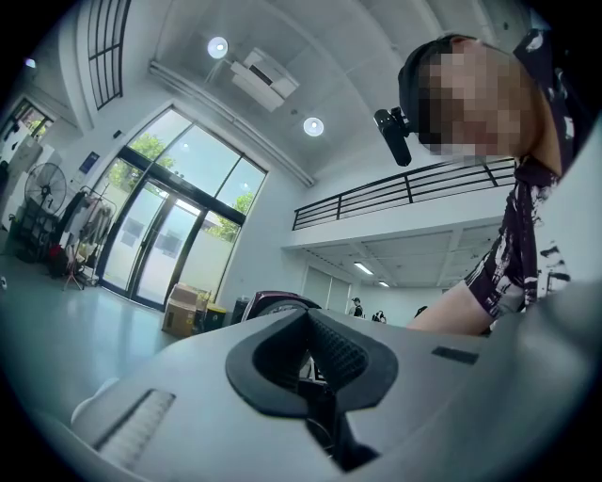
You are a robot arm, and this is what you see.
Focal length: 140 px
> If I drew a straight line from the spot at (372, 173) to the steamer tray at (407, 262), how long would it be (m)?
not in view
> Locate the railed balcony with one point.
(404, 187)
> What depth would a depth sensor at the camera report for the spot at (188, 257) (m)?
2.49 meters
